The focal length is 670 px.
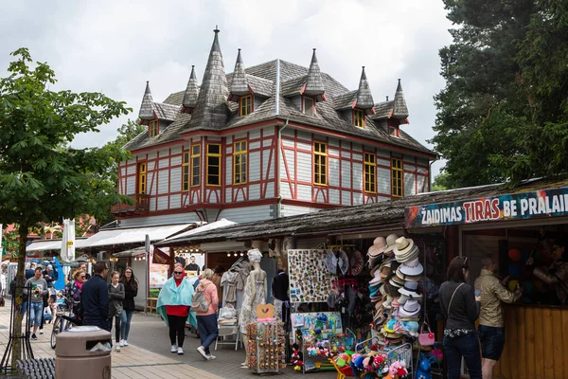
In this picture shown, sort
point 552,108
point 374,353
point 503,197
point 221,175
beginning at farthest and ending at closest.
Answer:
point 221,175 > point 552,108 > point 374,353 > point 503,197

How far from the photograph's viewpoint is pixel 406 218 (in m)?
9.48

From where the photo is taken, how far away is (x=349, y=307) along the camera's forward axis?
1170 cm

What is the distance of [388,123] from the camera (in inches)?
1339

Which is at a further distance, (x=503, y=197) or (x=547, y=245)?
(x=547, y=245)

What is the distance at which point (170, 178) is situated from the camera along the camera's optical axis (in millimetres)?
32406

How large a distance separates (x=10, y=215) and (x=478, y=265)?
24.0 ft

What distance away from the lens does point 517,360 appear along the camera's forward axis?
9250 millimetres

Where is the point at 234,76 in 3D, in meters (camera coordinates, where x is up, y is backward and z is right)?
(5.14, -30.44, -2.26)

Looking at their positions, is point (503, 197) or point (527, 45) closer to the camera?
point (503, 197)

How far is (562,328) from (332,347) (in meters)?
4.02

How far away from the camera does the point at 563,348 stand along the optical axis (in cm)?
855

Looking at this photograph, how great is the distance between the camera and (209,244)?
18.0m

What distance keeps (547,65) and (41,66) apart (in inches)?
337

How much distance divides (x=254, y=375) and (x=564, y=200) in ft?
19.4

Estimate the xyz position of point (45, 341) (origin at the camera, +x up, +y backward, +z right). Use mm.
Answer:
(-3577, -15766, -5604)

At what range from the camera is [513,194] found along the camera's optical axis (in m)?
7.91

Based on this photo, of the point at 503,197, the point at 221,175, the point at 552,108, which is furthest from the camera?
the point at 221,175

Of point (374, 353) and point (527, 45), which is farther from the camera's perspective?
point (527, 45)

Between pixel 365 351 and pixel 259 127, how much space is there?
61.9ft

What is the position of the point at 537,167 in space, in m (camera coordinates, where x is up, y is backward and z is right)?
(0.35, -10.41, 3.94)

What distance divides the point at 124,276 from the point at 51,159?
5.13 m

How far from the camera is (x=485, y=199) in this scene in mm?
8258
